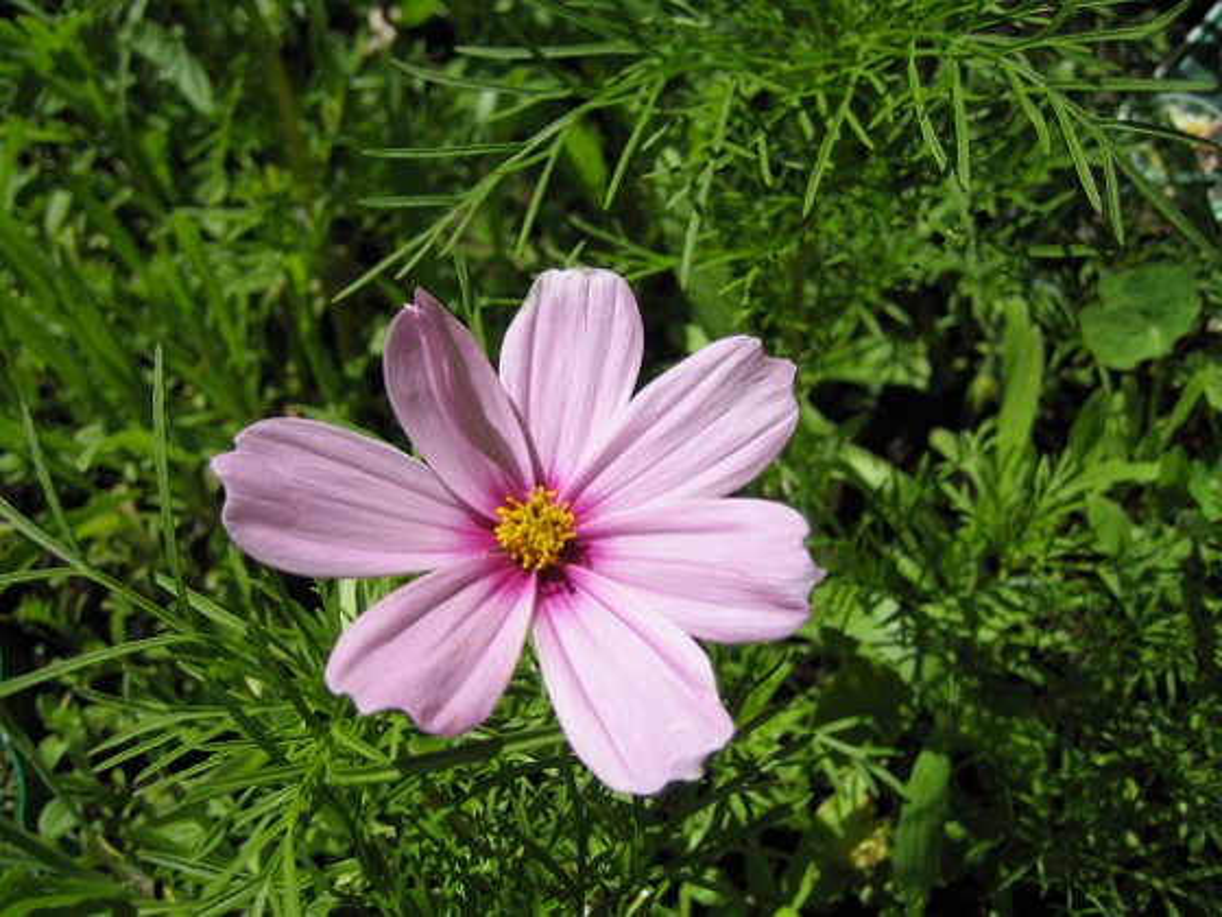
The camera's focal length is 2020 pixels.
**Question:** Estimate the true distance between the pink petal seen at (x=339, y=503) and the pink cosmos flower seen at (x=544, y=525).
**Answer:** 1.1 in

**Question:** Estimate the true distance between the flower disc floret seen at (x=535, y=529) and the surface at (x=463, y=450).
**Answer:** 0.5 in

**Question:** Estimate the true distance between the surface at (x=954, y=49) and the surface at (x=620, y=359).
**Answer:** 2.8 in

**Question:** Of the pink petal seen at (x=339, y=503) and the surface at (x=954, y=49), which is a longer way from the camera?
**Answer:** the surface at (x=954, y=49)

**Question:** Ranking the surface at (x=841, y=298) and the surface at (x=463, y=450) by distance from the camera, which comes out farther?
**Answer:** the surface at (x=841, y=298)

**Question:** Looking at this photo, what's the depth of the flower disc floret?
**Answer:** 9.8 in

